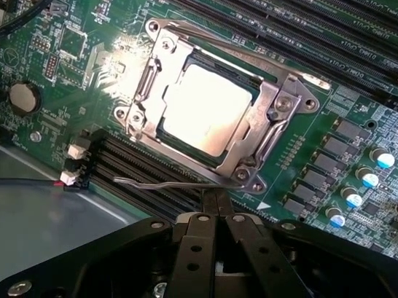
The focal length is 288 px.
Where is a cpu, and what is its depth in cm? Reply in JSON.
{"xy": [207, 112], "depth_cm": 15.9}
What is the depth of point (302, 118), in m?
0.154
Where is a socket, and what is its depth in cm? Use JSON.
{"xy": [284, 103], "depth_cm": 15.0}
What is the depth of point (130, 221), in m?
0.194
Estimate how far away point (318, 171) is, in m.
0.156
